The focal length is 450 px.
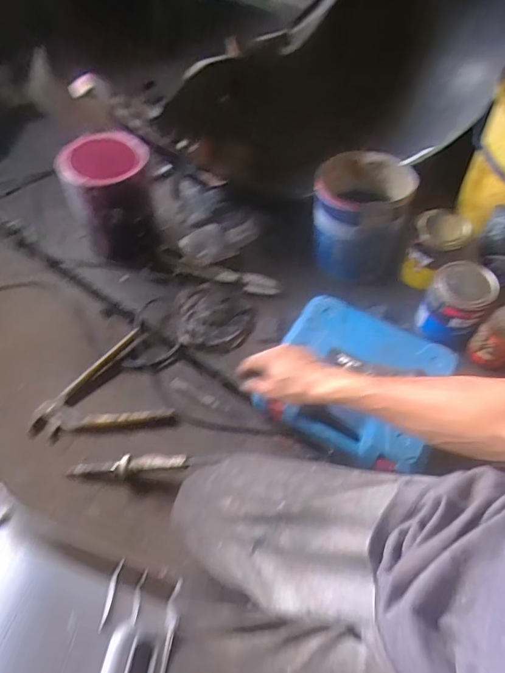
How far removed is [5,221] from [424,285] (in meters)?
0.93

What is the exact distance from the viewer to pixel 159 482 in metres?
0.70

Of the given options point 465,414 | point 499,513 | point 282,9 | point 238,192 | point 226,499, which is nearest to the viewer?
point 499,513

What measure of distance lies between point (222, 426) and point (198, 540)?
0.22 m

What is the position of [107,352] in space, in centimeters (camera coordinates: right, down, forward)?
(-26.2, 2.9, 81.2)

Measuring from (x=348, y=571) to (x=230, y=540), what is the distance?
151 mm

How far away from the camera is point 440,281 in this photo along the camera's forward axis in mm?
746

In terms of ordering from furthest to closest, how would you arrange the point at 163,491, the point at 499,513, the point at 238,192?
the point at 238,192
the point at 163,491
the point at 499,513

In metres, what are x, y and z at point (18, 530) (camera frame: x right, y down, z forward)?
(-0.155, 0.129, 0.298)

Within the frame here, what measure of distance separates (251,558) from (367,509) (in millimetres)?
155

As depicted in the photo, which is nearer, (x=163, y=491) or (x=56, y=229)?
(x=163, y=491)

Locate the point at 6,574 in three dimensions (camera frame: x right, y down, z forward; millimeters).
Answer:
(-154, 149, 281)

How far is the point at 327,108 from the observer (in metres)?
1.11

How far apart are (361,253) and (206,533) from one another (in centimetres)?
56.1

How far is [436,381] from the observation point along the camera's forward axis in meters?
0.48

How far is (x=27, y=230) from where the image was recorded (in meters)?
1.01

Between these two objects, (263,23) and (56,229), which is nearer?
(56,229)

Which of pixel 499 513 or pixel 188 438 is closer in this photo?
pixel 499 513

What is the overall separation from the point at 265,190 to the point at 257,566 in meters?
0.68

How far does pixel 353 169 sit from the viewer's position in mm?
848

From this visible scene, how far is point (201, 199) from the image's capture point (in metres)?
0.95

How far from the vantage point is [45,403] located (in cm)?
76.9

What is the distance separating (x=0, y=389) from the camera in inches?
31.75
